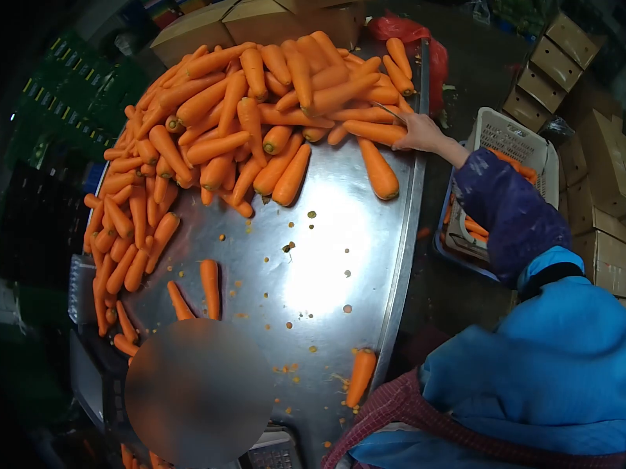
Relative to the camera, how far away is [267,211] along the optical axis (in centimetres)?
52.0

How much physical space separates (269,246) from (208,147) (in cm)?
23.9

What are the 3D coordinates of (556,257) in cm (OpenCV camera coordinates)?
(23.8, 2.1, 14.6)

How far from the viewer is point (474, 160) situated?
273 mm

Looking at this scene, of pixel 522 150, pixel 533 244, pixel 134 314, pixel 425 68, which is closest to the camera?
pixel 533 244

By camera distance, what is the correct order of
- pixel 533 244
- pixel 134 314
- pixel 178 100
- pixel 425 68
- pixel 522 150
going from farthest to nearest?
1. pixel 522 150
2. pixel 134 314
3. pixel 425 68
4. pixel 178 100
5. pixel 533 244

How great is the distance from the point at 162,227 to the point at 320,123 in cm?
44.8

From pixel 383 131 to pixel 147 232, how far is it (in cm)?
58.8

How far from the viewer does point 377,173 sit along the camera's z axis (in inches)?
17.42

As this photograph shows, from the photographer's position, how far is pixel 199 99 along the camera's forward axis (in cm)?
38.6

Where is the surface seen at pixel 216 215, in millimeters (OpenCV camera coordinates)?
(-234, -46, 548)

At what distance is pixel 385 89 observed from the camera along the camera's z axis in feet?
1.428

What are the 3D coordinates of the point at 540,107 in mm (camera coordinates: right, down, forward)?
(1084, -648, 649)

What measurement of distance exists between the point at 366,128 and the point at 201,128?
344mm

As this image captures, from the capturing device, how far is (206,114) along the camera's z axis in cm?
41.9

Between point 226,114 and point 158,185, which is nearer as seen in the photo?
point 226,114

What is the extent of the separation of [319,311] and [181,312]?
323mm

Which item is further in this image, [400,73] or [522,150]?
[522,150]

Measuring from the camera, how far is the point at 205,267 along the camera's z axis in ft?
1.574

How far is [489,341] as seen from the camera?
0.149m

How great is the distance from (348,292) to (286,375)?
216 millimetres

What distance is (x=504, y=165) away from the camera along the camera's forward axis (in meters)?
0.234
